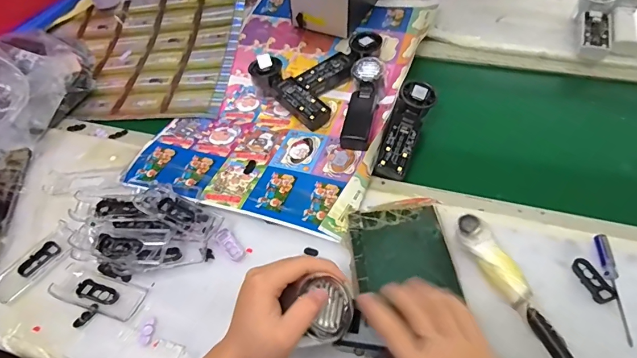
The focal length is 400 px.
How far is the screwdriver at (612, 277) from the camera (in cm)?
43.1
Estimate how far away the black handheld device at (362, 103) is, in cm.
62.9
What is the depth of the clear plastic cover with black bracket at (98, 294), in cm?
46.7
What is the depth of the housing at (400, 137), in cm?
58.9
